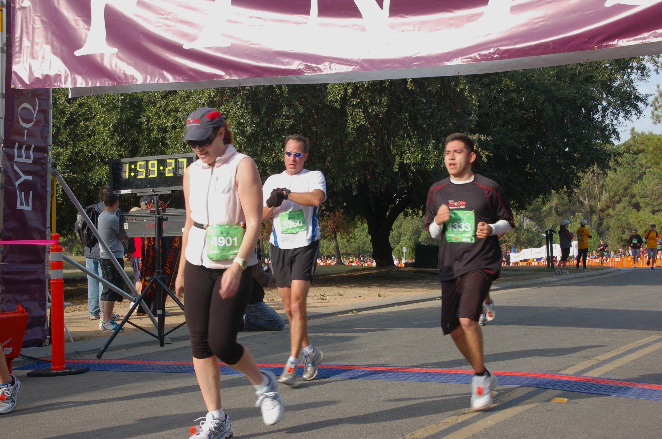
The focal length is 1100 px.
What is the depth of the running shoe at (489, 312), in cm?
1310.0
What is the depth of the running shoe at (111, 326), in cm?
1280.0
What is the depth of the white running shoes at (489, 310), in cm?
1310.0
